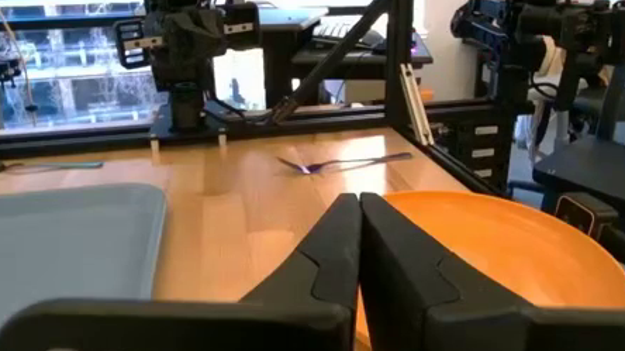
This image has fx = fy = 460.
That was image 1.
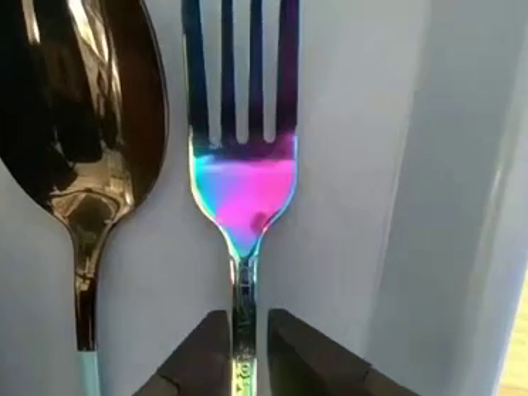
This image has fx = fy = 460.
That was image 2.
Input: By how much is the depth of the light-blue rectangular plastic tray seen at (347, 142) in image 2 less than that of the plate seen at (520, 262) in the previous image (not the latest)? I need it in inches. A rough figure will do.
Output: 11
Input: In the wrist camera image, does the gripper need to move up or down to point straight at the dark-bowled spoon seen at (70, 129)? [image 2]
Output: up
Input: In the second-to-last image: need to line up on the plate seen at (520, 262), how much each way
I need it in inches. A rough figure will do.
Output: 7 right / 7 down
